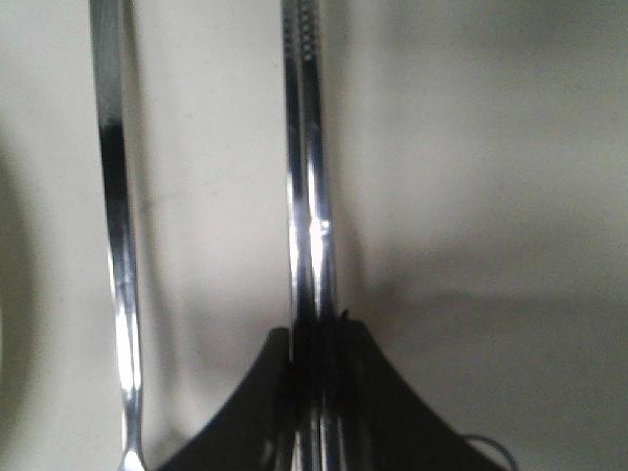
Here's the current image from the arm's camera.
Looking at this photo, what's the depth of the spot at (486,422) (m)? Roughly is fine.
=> Approximately 0.13 m.
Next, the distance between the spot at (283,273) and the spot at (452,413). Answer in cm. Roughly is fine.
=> roughly 5 cm
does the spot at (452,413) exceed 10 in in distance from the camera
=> no
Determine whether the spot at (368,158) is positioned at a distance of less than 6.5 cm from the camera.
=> no
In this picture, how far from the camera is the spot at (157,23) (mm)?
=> The camera is 134 mm from the spot at (157,23).
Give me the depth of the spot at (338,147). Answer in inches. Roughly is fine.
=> The depth is 5 in.
